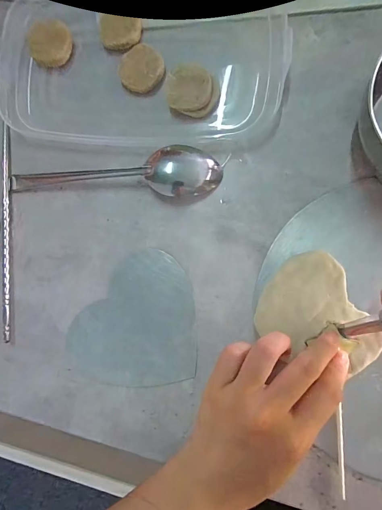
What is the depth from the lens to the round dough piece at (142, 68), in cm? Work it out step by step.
Edges: (142, 43), (142, 94)
Physical size parallel to the image plane: about 4.3 cm
Size in the image = 94 - 43 = 51 px
Focal length: about 320 px
Distance = focal length * physical size / size in the image = 320 * 4.3 / 51 = 27.0 cm
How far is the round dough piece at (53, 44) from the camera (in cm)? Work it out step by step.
Edges: (50, 19), (50, 69)
Physical size parallel to the image plane: about 4.3 cm
Size in the image = 69 - 19 = 50 px
Distance = focal length * physical size / size in the image = 320 * 4.3 / 50 = 27.5 cm
